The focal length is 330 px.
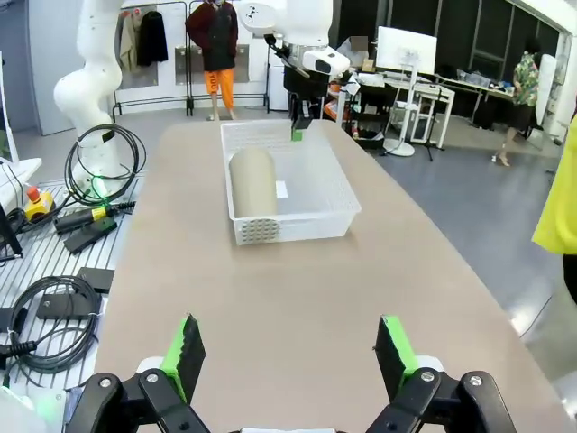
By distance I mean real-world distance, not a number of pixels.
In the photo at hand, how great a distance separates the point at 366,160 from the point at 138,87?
3.967m

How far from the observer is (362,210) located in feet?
2.154

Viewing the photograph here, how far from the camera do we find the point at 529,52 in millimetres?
2570

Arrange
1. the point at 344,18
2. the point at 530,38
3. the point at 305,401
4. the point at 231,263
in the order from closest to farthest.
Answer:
the point at 305,401, the point at 231,263, the point at 530,38, the point at 344,18

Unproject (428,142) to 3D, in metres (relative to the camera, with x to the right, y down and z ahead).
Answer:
(1.577, -0.959, 3.414)

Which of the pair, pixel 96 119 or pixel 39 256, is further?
pixel 96 119

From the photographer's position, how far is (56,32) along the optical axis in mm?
2804

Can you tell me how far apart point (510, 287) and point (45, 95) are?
5371 mm

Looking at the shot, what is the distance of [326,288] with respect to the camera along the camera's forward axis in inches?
18.77

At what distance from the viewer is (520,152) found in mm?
3977

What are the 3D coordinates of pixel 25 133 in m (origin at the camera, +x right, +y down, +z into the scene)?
(-3.974, -1.415, 3.601)

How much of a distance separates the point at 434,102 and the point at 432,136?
50.7 centimetres

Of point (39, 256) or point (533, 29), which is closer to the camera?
point (39, 256)

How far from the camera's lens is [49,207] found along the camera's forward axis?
2.516 ft

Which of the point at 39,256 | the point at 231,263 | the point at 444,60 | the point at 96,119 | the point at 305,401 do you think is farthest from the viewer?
the point at 444,60

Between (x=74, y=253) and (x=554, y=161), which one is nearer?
(x=74, y=253)

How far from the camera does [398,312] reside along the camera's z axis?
0.443m

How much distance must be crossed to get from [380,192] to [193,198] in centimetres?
41.0

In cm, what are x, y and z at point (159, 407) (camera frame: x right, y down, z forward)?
(-3.7, 5.1, 7.8)

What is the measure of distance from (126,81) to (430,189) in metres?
3.838

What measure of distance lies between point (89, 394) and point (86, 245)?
2.572 ft

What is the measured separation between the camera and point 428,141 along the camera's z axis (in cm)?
341.4

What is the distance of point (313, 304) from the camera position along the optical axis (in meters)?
0.450
